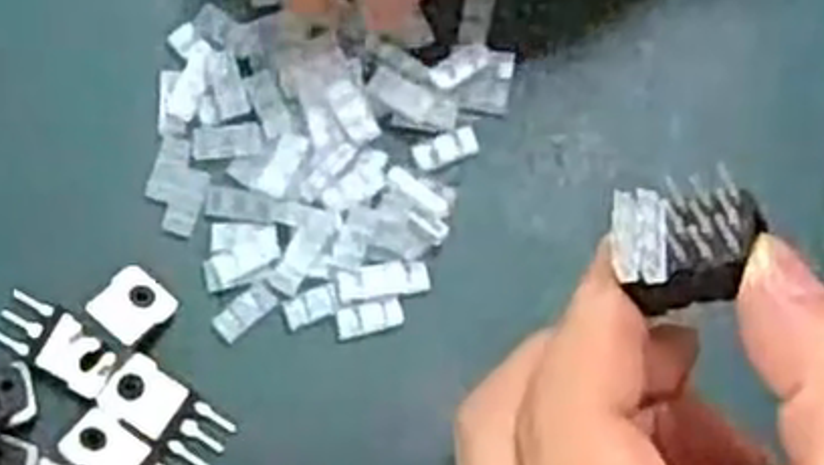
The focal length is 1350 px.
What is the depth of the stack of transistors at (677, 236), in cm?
25.4
